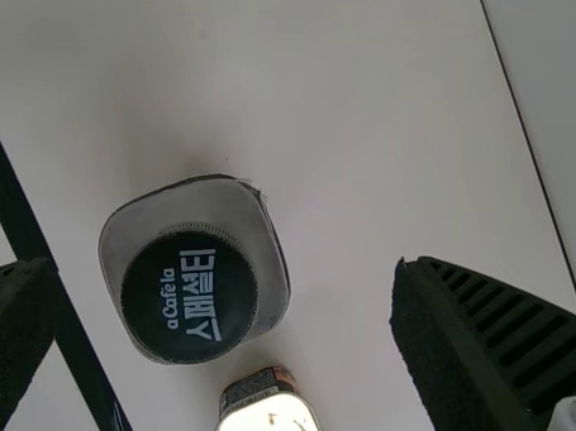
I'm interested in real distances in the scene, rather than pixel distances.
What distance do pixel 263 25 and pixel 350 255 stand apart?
0.15 m

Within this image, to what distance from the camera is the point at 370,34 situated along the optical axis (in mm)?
310

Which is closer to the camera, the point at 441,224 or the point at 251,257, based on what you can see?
the point at 251,257

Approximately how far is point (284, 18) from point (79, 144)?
143 millimetres

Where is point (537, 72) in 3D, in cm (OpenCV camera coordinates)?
(14.5, -8.3, 30.2)

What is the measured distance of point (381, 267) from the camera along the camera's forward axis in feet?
1.04

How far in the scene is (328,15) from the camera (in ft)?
1.00

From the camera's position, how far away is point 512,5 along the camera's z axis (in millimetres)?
300

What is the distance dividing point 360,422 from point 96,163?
23.2 centimetres

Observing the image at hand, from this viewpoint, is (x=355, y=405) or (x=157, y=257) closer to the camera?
(x=157, y=257)

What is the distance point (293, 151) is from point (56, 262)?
0.16 m

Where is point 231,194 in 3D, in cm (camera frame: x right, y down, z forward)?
(-1.9, -0.7, 16.9)

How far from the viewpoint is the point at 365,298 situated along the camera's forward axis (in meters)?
0.32

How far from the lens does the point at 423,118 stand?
1.042 feet

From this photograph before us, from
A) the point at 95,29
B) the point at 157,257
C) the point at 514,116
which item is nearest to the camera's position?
the point at 157,257

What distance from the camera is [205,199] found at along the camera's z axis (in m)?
0.16

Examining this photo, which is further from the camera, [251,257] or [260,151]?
[260,151]

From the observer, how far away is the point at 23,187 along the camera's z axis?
284mm

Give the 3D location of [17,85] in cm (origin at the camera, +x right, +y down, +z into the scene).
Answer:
(-15.7, -7.6, 28.1)

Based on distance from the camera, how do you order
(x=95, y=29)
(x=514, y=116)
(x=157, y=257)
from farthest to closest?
(x=514, y=116) > (x=95, y=29) > (x=157, y=257)

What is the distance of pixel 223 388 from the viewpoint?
12.03 inches

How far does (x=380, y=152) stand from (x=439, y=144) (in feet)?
0.13

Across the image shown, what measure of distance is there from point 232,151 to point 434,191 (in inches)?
5.11
